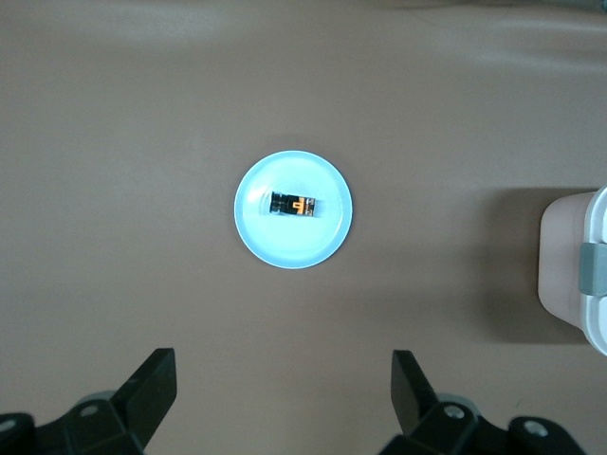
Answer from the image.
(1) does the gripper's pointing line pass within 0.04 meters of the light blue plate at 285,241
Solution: yes
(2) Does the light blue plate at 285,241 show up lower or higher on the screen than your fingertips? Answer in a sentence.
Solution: In the picture, the light blue plate at 285,241 appears higher than the fingertips.
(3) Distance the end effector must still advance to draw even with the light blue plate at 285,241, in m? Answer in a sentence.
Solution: The along-axis distance from the fingertips to the light blue plate at 285,241 works out to 0.433 meters.
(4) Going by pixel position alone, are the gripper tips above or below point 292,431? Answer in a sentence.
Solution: The gripper tips appear above point 292,431 in the camera image.
